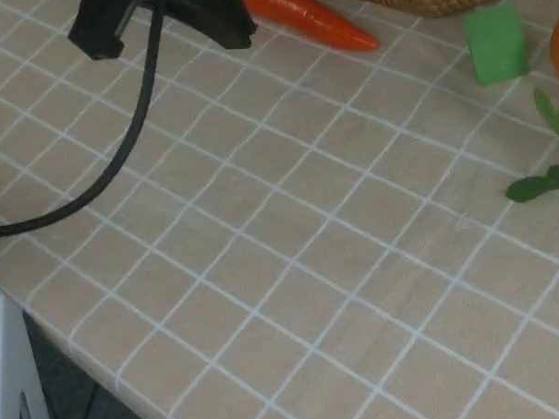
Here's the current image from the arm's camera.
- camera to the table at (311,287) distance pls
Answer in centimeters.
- 50.8cm
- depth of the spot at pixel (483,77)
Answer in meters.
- 0.547m
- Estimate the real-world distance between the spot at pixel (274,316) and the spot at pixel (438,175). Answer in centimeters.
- 13.5cm
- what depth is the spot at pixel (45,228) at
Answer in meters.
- 0.607m
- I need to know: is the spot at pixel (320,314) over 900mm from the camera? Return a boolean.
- false
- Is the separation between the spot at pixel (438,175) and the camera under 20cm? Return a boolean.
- false
